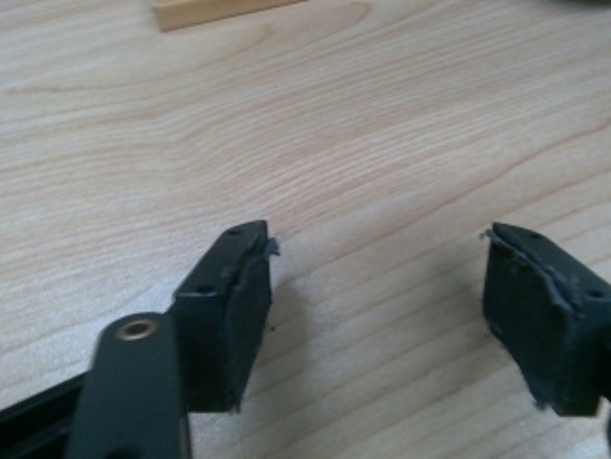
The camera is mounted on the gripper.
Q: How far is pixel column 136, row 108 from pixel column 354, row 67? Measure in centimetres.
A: Roughly 8.0 cm.
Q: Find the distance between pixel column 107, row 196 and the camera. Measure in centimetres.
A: It's 13.1 cm away.
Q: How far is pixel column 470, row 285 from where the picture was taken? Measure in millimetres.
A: I'd estimate 109 mm.
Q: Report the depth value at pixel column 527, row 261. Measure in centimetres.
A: Estimated at 7.4 cm.
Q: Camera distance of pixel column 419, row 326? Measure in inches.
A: Roughly 4.1 in.
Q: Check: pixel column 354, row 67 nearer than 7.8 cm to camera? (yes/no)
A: no
